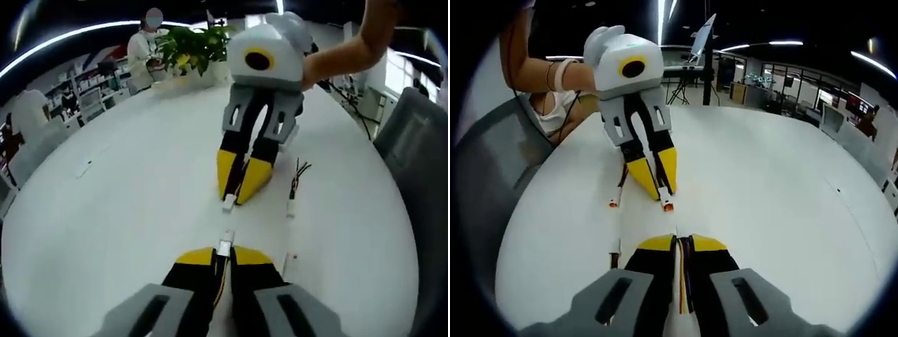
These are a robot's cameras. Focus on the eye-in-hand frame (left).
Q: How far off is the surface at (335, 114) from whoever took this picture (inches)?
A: 13.4 in
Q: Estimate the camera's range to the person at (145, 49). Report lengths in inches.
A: 39.4 in
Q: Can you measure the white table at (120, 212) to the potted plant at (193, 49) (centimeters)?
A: 62.0 cm
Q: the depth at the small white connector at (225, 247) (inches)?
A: 4.7 in
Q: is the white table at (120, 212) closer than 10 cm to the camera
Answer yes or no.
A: No
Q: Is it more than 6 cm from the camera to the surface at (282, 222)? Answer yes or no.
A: Yes
